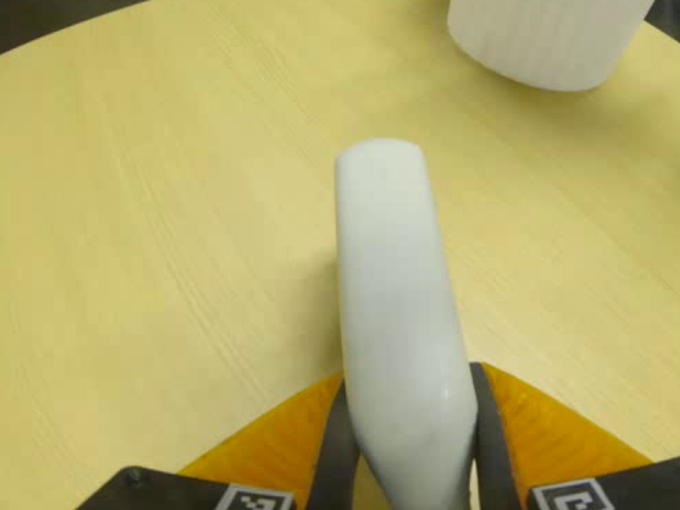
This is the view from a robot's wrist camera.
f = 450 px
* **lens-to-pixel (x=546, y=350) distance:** 23.4 centimetres
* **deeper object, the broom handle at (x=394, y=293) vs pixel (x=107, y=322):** Pixel (x=107, y=322)
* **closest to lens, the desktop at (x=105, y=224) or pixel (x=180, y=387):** Pixel (x=180, y=387)
